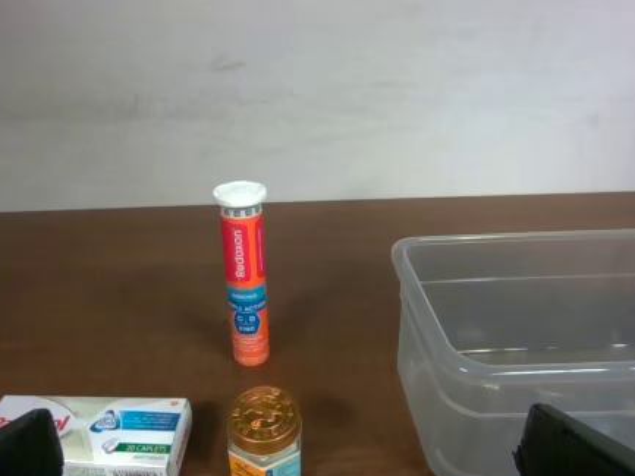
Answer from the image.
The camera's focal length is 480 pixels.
Centring the container at pixel (x=597, y=322) horizontally in the photo means moving it to the left.
The vertical direction in the picture that takes the container at pixel (x=597, y=322) to the gold embossed lid is down.
Which way the container at pixel (x=597, y=322) moves to reach the gold embossed lid, left or right in the image: left.
For horizontal centring in the image, the white Panadol box at pixel (x=122, y=434) has to move to the right.
The white Panadol box at pixel (x=122, y=434) is the target; the vertical direction the container at pixel (x=597, y=322) needs to travel in the image is down.
